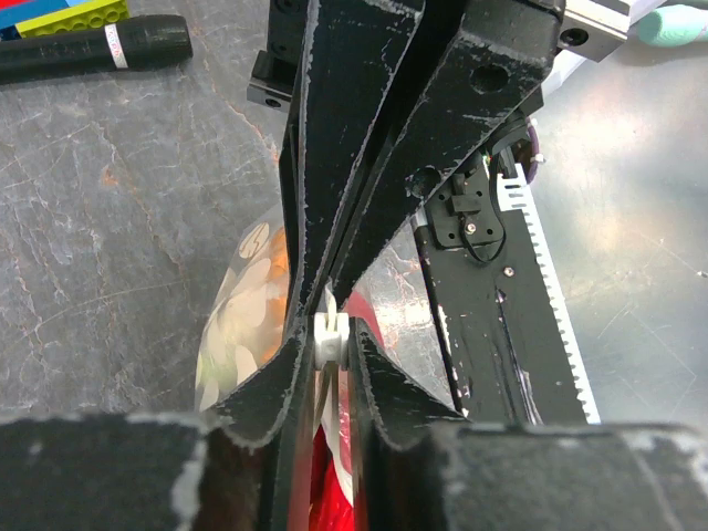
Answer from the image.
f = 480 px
Compared with the surface at 631,147, is the surface at 95,238 farther from the camera?

no

Is the surface at 53,77 in front of the surface at 291,375, as seen from the camera?

no

Please report the distance between the lens and the surface at 122,81. I need it in metres. Just the number.

0.440

Let me know the depth of the surface at 497,362. I need it in metres. Just the number.

0.431

